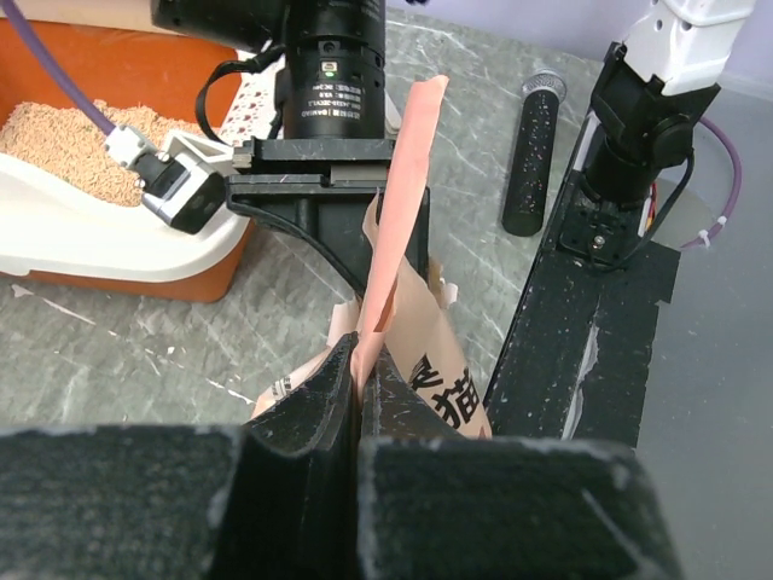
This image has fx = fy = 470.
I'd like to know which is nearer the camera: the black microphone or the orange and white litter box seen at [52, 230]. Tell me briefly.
The orange and white litter box, it seems.
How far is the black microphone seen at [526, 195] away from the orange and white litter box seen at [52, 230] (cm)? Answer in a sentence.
They're about 39.4 cm apart.
